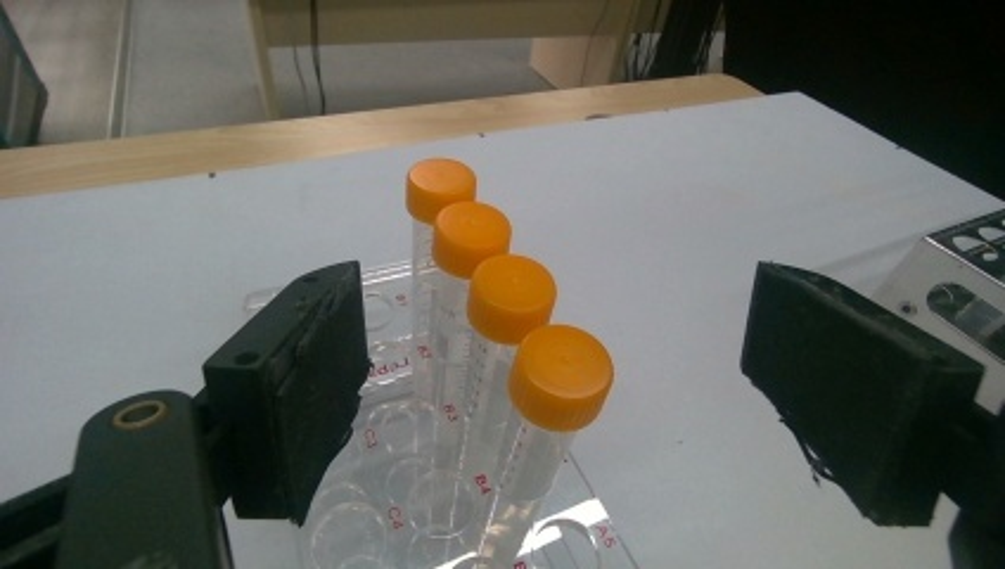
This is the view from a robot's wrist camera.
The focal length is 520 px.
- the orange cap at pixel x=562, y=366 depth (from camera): 10.6 centimeters
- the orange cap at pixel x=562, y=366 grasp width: 2.0 centimeters
